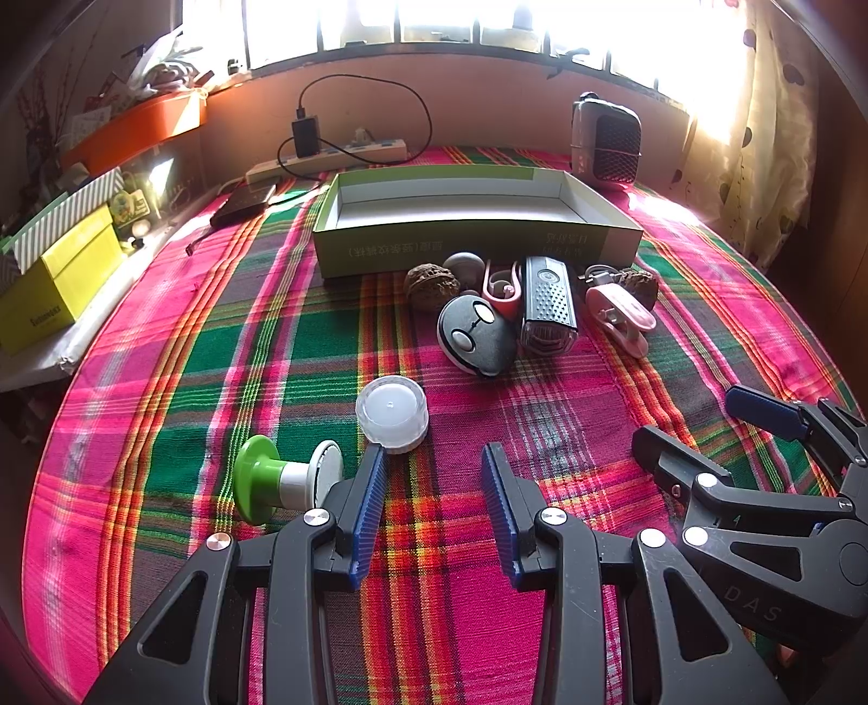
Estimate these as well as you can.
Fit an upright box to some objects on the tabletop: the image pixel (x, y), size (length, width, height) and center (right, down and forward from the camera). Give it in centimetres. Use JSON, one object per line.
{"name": "black round case", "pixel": [479, 340], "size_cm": [3.9, 3.6, 2.3], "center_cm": [1.9, -0.4, 15.4]}

